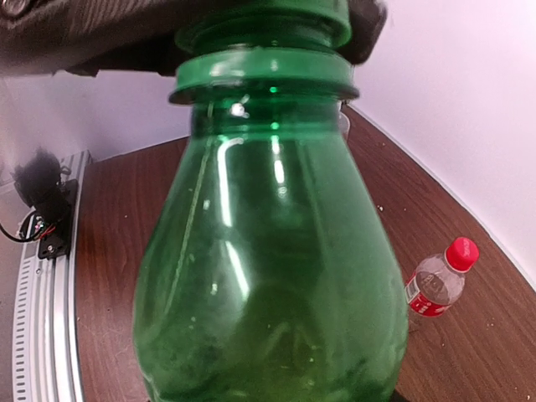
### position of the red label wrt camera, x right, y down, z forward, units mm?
(158, 111, 267)

